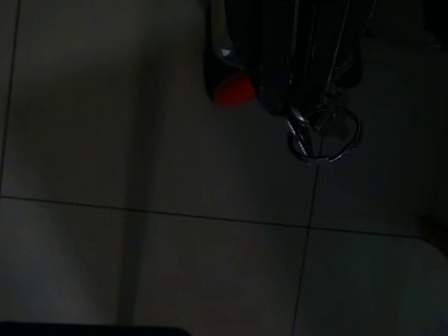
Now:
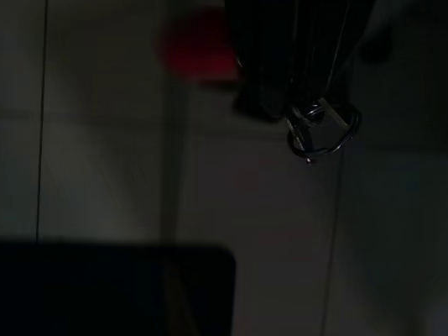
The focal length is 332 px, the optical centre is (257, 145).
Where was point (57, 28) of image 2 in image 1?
[19, 109]
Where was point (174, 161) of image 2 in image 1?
[134, 244]
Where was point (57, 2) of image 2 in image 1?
[20, 83]
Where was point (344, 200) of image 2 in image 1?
[306, 283]
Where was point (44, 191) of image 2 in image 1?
out of view
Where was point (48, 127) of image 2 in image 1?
[5, 208]
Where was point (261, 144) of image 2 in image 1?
[223, 229]
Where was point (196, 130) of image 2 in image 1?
[158, 214]
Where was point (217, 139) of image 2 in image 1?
[179, 223]
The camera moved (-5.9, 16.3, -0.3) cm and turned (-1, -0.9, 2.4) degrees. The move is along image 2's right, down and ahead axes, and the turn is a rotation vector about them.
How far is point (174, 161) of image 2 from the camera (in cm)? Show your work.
Match in image 1: (134, 244)
Lens distortion: small
Corrected for the turn = (134, 244) rotated by (1, 0.9, -2.4) degrees = (145, 242)
Parallax in y = 242 - 161 = 81 px
Pixels from centre = 242 - 145 = 97 px
Depth = (focal length * move down - pixels from centre * move ahead) / parallax = (332 * 16.3 - 97 * (-0.3)) / 81 = (5411.6 - (-29.1)) / 81 = 5440.7 / 81 = 67.2 cm
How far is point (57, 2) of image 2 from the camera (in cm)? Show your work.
Match in image 1: (20, 83)
Lens distortion: small
Corrected for the turn = (20, 83) rotated by (1, 0.9, -2.4) degrees = (25, 88)
Parallax in y = 88 - 2 = 86 px
Pixels from centre = 88 - 145 = -57 px
Depth = (focal length * move down - pixels from centre * move ahead) / parallax = (332 * 16.3 - (-57) * (-0.3)) / 86 = (5411.6 - 17.1) / 86 = 5394.5 / 86 = 62.7 cm
